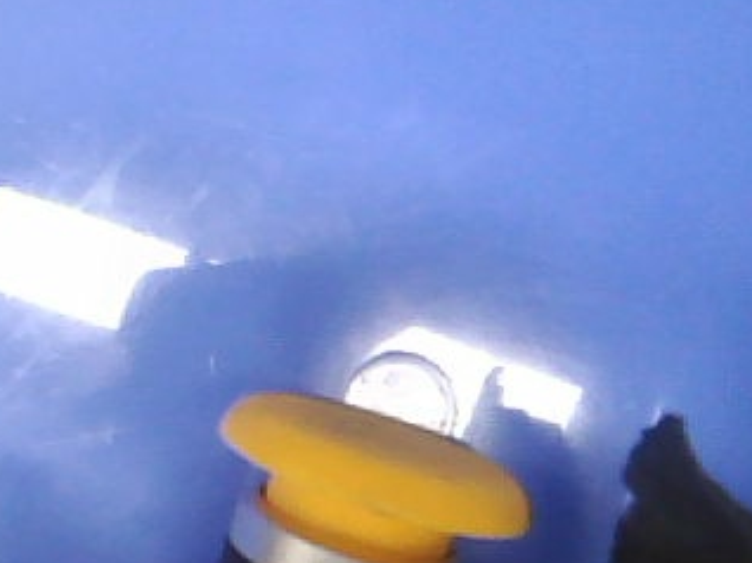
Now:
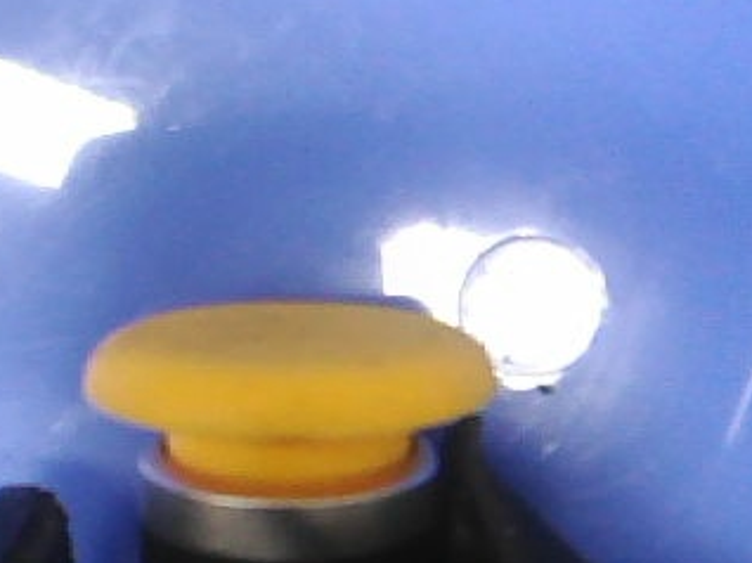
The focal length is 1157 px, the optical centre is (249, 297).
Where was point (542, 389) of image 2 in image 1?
hidden
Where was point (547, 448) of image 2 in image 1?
hidden
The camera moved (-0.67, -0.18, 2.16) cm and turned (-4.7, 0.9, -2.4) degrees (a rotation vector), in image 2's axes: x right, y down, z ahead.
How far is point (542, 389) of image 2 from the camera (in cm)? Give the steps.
In image 1: hidden, so can't triangulate
Depth by eye: about 13.0 cm
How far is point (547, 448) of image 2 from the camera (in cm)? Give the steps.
In image 1: hidden, so can't triangulate
Depth by eye: about 13.0 cm
